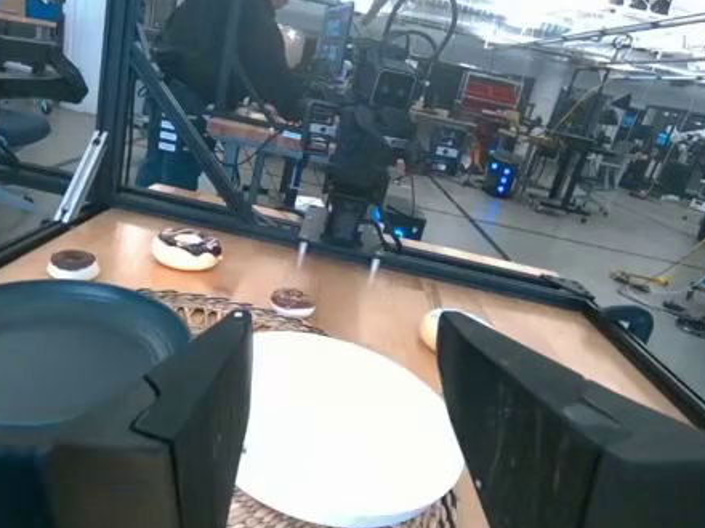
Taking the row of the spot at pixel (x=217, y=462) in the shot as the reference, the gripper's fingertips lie above it.
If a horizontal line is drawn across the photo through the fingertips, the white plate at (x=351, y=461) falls below it.
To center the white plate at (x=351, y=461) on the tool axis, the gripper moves 1.1 inches right and 7.6 inches down.
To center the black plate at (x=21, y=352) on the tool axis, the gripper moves 8.3 inches left and 5.7 inches down.
